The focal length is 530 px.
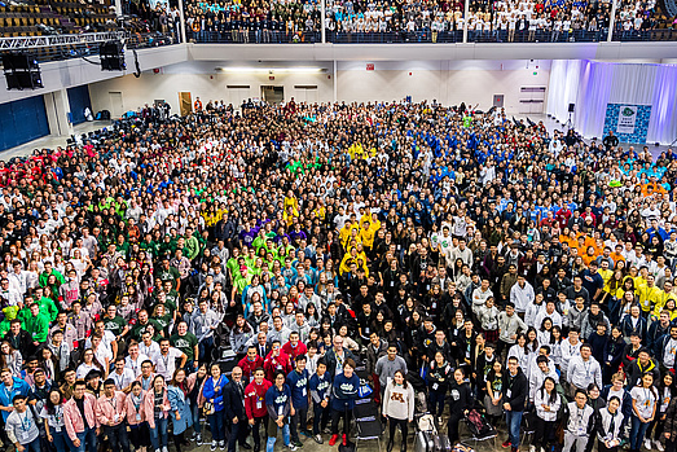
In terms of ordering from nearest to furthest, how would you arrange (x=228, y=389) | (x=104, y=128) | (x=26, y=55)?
1. (x=228, y=389)
2. (x=26, y=55)
3. (x=104, y=128)

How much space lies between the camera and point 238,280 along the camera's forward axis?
8412 millimetres

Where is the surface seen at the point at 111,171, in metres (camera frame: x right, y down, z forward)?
(-5.80, -1.40, 13.93)

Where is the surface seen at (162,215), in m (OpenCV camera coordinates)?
(-3.53, -0.22, 10.89)

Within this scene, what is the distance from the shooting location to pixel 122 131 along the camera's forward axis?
21.4 metres

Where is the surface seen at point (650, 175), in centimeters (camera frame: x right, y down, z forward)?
(838, -136, 1384)

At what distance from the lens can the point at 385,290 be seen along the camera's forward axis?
836 cm

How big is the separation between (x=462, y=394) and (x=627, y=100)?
821 inches

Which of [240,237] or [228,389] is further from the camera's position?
[240,237]

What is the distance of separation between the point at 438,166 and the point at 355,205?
3914mm

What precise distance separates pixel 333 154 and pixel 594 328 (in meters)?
9.45

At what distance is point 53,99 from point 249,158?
503 inches

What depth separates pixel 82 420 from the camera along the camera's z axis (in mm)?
5900

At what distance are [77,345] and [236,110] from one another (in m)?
20.5

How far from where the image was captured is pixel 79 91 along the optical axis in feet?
89.2

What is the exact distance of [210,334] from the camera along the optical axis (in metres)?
7.42

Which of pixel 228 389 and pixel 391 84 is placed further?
pixel 391 84

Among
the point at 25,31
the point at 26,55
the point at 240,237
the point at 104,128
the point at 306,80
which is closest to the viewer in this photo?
the point at 240,237

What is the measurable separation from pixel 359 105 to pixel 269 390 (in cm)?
1891

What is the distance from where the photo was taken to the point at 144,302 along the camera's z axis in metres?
8.17

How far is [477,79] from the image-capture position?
1158 inches

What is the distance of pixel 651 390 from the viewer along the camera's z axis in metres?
5.85

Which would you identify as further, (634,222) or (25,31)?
(25,31)
